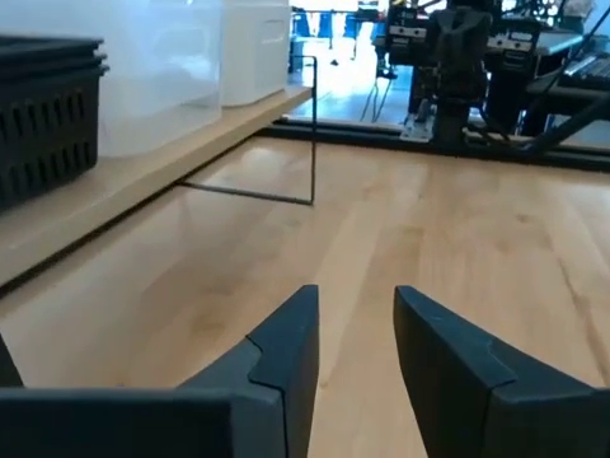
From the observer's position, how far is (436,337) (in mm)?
73

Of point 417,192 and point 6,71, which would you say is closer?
point 6,71

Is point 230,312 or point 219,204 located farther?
point 219,204

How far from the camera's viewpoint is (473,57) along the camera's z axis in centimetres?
50.5

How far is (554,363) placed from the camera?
12.04 inches

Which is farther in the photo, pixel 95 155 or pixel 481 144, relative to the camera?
pixel 481 144

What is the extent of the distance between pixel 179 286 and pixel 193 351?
9.1cm

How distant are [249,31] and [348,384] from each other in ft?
0.983

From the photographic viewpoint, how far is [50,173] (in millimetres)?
201

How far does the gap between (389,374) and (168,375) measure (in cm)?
16.2

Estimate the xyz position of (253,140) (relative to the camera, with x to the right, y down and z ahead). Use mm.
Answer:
(-101, -175, 821)

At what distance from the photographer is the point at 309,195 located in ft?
1.926

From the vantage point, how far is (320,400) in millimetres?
281

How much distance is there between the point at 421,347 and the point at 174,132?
251 millimetres

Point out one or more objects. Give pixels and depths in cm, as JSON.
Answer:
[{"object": "shelf", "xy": [144, 176], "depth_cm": 23.8}]

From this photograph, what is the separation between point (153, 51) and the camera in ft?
0.812

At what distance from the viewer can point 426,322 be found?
0.079m

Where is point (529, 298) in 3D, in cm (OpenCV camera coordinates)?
(21.1, 6.5, 37.7)
